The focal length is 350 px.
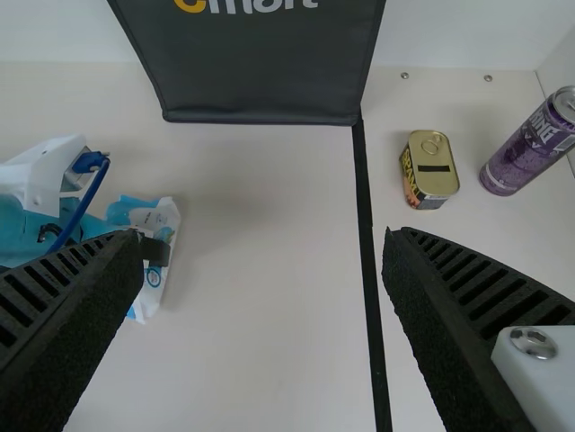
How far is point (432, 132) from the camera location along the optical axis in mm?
485

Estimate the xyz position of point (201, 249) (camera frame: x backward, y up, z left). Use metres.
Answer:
(-0.453, -0.044, 0.111)

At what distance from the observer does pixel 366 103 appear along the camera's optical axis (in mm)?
560

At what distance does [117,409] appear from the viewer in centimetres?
37.6

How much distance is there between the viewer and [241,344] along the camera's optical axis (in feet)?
1.330

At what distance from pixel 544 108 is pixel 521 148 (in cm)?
5.2

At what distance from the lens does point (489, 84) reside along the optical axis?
58.2 centimetres

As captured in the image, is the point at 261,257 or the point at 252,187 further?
the point at 252,187

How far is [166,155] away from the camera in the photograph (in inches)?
20.17

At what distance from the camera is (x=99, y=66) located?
585mm

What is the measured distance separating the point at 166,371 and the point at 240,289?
0.397ft

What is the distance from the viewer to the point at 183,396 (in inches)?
15.02

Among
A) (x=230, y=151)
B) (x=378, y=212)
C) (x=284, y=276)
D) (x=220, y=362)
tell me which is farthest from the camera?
(x=230, y=151)

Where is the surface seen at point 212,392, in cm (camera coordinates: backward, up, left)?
(-38.3, -19.4, 8.3)

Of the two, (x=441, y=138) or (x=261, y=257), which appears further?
(x=441, y=138)

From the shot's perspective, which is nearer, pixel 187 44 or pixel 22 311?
pixel 22 311

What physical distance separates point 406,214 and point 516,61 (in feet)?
1.168

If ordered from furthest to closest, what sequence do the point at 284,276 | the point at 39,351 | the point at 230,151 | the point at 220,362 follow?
1. the point at 230,151
2. the point at 284,276
3. the point at 220,362
4. the point at 39,351

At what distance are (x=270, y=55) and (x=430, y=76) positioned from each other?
305mm

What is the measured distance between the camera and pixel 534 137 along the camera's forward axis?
1.316ft

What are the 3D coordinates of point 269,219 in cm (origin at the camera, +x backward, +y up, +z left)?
(-47.2, -0.5, 2.4)

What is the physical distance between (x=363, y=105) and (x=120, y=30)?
0.397m

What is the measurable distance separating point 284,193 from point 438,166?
20.8 cm
